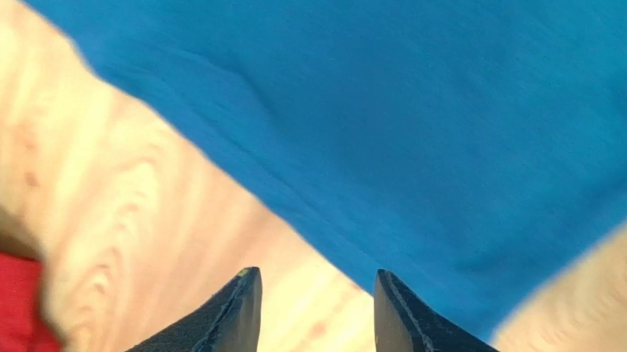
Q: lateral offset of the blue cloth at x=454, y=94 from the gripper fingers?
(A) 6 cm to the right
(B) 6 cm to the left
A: (A)
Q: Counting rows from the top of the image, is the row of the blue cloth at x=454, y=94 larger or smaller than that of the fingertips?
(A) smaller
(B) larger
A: (A)
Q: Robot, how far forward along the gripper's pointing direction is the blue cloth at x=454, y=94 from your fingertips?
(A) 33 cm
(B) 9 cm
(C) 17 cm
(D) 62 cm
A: (B)
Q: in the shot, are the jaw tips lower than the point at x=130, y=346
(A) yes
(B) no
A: (B)
